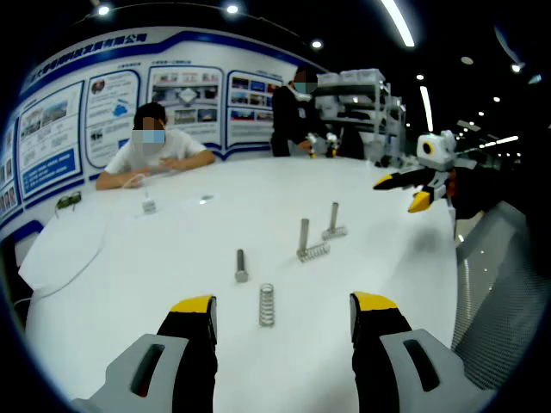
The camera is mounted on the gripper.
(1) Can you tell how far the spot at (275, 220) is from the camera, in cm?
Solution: 37.5 centimeters
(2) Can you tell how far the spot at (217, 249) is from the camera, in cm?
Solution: 27.3 centimeters
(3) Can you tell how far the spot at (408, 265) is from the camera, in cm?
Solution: 23.4 centimeters
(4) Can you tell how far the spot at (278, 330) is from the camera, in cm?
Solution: 15.2 centimeters
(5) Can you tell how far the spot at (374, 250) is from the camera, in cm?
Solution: 27.8 centimeters
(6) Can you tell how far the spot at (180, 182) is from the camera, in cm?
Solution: 64.7 centimeters
